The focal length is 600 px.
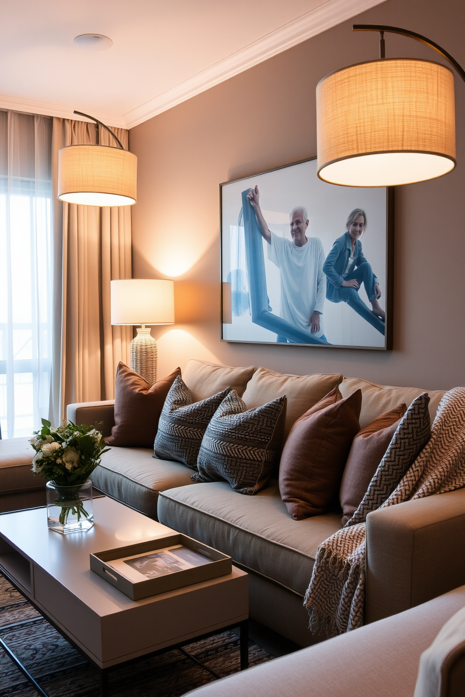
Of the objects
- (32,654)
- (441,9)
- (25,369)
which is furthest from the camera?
(25,369)

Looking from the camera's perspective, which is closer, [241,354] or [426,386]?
[426,386]

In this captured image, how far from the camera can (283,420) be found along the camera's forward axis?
2.71 m

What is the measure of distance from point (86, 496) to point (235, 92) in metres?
2.78

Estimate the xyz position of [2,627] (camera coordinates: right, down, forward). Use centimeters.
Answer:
(-90, 110, 237)

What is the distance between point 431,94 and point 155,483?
2082mm

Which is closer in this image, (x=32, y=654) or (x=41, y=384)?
(x=32, y=654)

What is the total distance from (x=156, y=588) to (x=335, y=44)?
2.81 m

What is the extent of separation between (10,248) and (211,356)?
1.74m

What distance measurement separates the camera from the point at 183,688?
76.7 inches

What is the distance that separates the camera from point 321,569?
1.87m

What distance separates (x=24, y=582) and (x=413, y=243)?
2.19 metres

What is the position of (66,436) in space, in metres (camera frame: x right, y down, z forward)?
(-0.64, 0.34, 2.33)

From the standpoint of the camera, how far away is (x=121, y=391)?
12.3 feet

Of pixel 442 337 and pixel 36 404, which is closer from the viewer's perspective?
pixel 442 337

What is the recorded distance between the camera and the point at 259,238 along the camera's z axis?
12.2ft

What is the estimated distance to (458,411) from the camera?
6.78 ft

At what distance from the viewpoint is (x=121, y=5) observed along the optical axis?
3.14 m

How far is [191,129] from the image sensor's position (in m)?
4.30

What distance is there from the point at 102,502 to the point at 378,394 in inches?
51.4

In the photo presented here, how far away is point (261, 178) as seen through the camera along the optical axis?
3.67m

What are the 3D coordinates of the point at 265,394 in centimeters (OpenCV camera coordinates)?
(17, 23, 307)

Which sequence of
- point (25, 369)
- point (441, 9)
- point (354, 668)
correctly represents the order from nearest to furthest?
point (354, 668) → point (441, 9) → point (25, 369)
